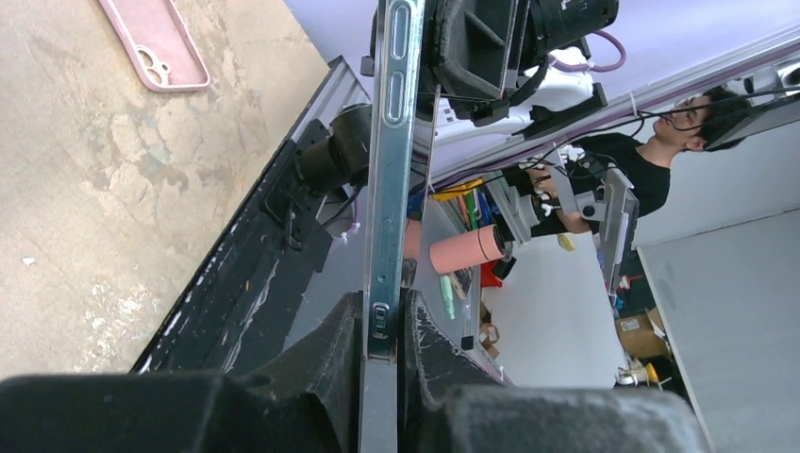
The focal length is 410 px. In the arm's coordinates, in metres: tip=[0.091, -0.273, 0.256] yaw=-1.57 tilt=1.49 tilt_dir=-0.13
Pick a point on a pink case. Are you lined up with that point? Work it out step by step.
Pink case: pixel (148, 24)
Going straight down, the gripper lands at: (68, 386)
Offset right in the image ~ -0.067 m (as if seen from straight overhead; perspective puts the point's pixel right of the landing spot)
Offset up in the image ~ 0.327 m
Image right, in the arm's axes = (cos(yaw), sin(yaw)) = (cos(-1.57), sin(-1.57)) = (0.001, -1.000)
Image up, in the arm's axes = (-sin(yaw), cos(yaw)) = (1.000, 0.001)
Move = offset right * image right + offset up * image up = -0.067 * (0.001, -1.000) + 0.327 * (1.000, 0.001) = (0.327, 0.067) m
New position = tip + move = (0.091, -0.273) + (0.327, 0.067) = (0.418, -0.206) m
Distance to move = sqrt(0.327**2 + 0.067**2) = 0.334 m
Lined up (within 0.02 m)? 0.334 >= 0.02, so no
